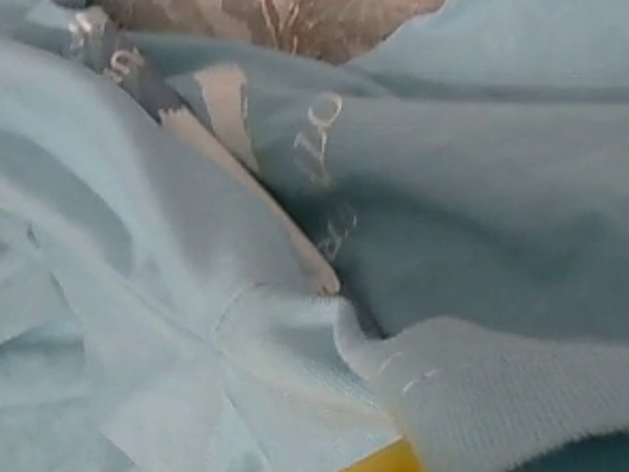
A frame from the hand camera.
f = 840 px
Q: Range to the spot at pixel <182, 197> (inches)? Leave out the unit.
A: 9.8
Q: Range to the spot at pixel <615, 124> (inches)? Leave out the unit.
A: 9.1
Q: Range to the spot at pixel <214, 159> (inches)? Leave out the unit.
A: 10.9
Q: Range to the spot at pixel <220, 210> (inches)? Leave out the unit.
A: 9.7
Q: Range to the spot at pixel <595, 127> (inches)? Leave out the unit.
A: 9.2
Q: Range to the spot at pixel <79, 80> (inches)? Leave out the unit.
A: 11.6
